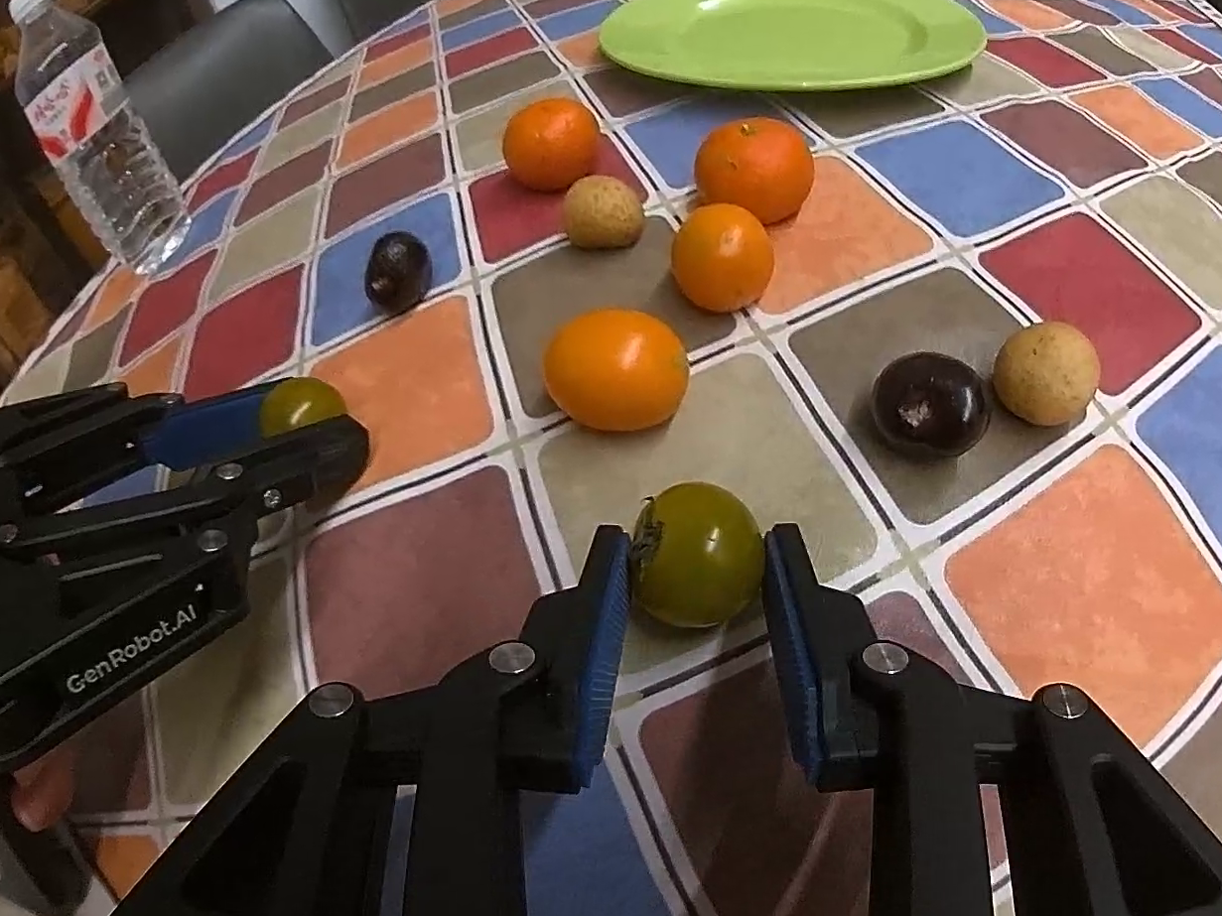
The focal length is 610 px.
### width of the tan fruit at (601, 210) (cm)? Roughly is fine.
About 3 cm

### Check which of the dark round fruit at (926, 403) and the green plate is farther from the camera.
The green plate

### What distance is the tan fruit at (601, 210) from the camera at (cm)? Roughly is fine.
About 19 cm

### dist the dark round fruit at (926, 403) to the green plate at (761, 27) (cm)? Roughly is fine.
About 29 cm

